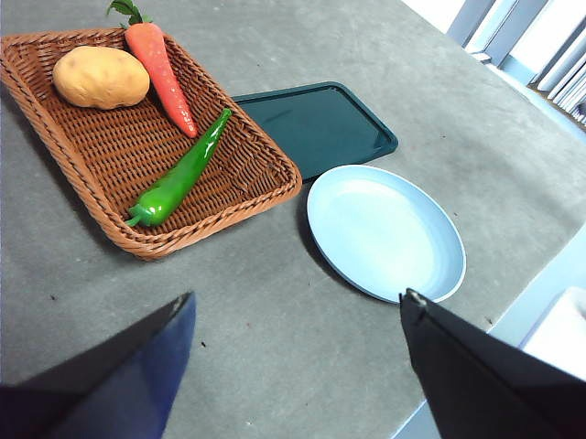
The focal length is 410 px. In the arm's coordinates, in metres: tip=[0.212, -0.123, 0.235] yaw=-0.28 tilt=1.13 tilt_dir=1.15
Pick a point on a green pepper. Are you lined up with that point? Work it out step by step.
Green pepper: at (179, 174)
Spot straight below the gripper: below the image
Gap right in the image ≈ -0.069 m
Gap up in the image ≈ 0.234 m
Image right, in the arm's axes = (cos(yaw), sin(yaw)) = (cos(-0.28), sin(-0.28)) = (0.961, -0.276)
Image up, in the arm's axes = (-sin(yaw), cos(yaw)) = (0.276, 0.961)
Move = gap right × image right + gap up × image up = -0.069 × (0.961, -0.276) + 0.234 × (0.276, 0.961) = (-0.002, 0.244) m
New position = tip + move = (0.212, -0.123) + (-0.002, 0.244) = (0.210, 0.121) m
Length of the move = √((-0.002)² + 0.244²) = 0.244 m
Lined up (within 0.02 m)? 0.244 ≥ 0.02, so no
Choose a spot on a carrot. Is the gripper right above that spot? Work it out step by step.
Carrot: at (160, 63)
Spot straight below the gripper: below the image
Gap right in the image ≈ -0.118 m
Gap up in the image ≈ 0.372 m
Image right, in the arm's axes = (cos(yaw), sin(yaw)) = (cos(-0.28), sin(-0.28)) = (0.961, -0.276)
Image up, in the arm's axes = (-sin(yaw), cos(yaw)) = (0.276, 0.961)
Move = gap right × image right + gap up × image up = -0.118 × (0.961, -0.276) + 0.372 × (0.276, 0.961) = (-0.011, 0.390) m
New position = tip + move = (0.212, -0.123) + (-0.011, 0.390) = (0.201, 0.267) m
Length of the move = √((-0.011)² + 0.390²) = 0.390 m
Lined up (within 0.02 m)? 0.390 ≥ 0.02, so no
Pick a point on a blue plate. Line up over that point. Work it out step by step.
Blue plate: at (385, 230)
Spot straight below the gripper: below the image
Gap right in the image ≈ 0.175 m
Gap up in the image ≈ 0.267 m
Image right, in the arm's axes = (cos(yaw), sin(yaw)) = (cos(-0.28), sin(-0.28)) = (0.961, -0.276)
Image up, in the arm's axes = (-sin(yaw), cos(yaw)) = (0.276, 0.961)
Move = gap right × image right + gap up × image up = 0.175 × (0.961, -0.276) + 0.267 × (0.276, 0.961) = (0.242, 0.208) m
New position = tip + move = (0.212, -0.123) + (0.242, 0.208) = (0.454, 0.085) m
Length of the move = √(0.242² + 0.208²) = 0.319 m
Already lined up (within 0.02 m)? 0.319 ≥ 0.02, so no
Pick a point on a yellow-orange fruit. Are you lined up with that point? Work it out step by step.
Yellow-orange fruit: at (101, 78)
Spot straight below the gripper: below the image
Gap right in the image ≈ -0.165 m
Gap up in the image ≈ 0.320 m
Image right, in the arm's axes = (cos(yaw), sin(yaw)) = (cos(-0.28), sin(-0.28)) = (0.961, -0.276)
Image up, in the arm's axes = (-sin(yaw), cos(yaw)) = (0.276, 0.961)
Move = gap right × image right + gap up × image up = -0.165 × (0.961, -0.276) + 0.320 × (0.276, 0.961) = (-0.070, 0.353) m
New position = tip + move = (0.212, -0.123) + (-0.070, 0.353) = (0.142, 0.230) m
Length of the move = √((-0.070)² + 0.353²) = 0.360 m
Lined up (within 0.02 m)? 0.360 ≥ 0.02, so no
